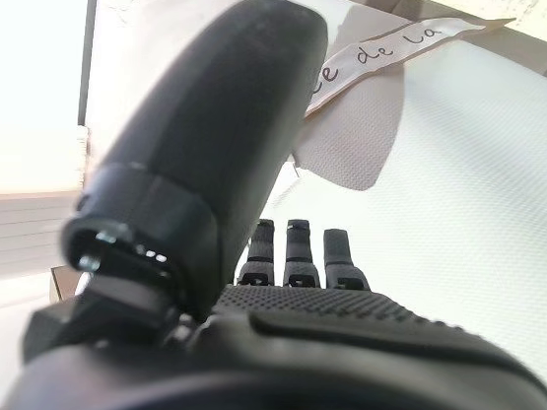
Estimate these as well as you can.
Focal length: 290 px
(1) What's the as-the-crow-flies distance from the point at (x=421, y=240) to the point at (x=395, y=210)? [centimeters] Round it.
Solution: 4 cm
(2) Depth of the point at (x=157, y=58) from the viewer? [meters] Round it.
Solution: 0.62 m
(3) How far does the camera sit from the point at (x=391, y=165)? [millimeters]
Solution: 323 mm
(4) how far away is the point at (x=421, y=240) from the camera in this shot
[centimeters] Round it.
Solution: 29 cm
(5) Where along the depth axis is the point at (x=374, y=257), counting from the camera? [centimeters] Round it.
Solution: 31 cm
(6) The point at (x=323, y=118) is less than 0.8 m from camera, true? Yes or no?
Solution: yes
